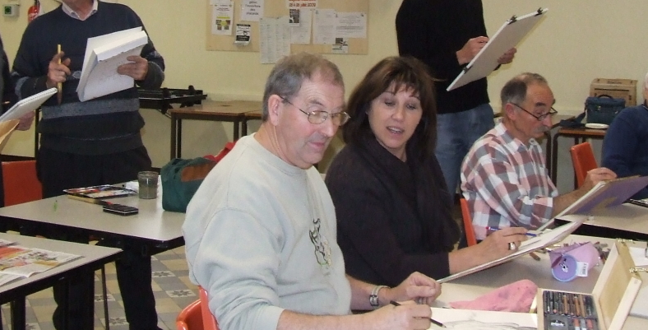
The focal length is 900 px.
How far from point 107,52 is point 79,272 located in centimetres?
105

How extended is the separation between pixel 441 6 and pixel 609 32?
95.7 inches

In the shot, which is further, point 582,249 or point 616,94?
point 616,94

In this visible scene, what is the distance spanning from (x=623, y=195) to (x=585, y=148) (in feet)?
3.07

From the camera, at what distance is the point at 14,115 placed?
2.76m

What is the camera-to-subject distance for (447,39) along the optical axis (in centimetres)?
434

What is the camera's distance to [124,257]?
2854 mm

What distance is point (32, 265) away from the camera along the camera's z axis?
2373 millimetres

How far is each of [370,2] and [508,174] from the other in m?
4.12

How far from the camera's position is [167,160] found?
25.3ft

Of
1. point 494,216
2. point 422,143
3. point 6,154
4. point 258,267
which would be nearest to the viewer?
point 258,267

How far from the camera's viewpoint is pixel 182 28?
7.67m

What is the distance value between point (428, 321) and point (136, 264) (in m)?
2.20

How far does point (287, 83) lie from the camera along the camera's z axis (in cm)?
185

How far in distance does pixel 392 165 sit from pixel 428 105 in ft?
0.71

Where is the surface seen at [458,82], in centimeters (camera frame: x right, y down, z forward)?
(59, -36, 396)

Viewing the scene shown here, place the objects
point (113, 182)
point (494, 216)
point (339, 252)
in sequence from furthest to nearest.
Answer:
1. point (113, 182)
2. point (494, 216)
3. point (339, 252)

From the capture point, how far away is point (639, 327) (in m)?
1.95

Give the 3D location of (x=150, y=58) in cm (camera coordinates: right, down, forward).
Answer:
(-74, -46, 383)

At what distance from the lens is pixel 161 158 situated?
25.6 ft

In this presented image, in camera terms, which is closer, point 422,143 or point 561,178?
point 422,143

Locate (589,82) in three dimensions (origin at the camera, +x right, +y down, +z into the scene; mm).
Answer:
(1861, -578, 6393)

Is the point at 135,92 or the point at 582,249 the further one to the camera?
the point at 135,92
